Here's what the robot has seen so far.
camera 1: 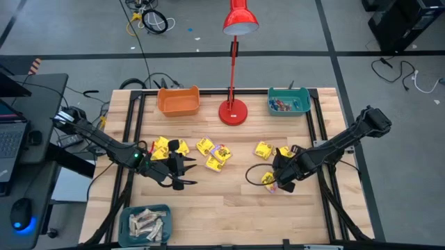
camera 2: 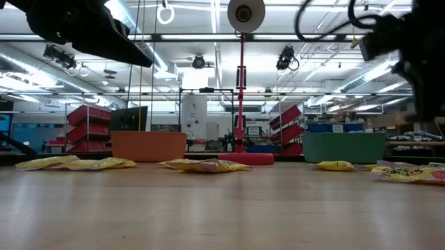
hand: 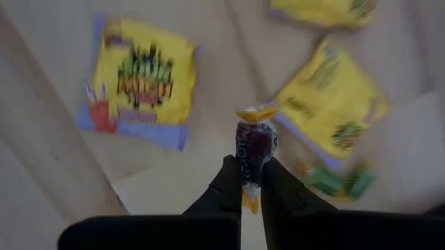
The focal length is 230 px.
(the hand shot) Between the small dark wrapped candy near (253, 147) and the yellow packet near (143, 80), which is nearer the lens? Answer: the small dark wrapped candy
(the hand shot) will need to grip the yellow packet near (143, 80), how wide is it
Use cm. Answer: 6.6 cm
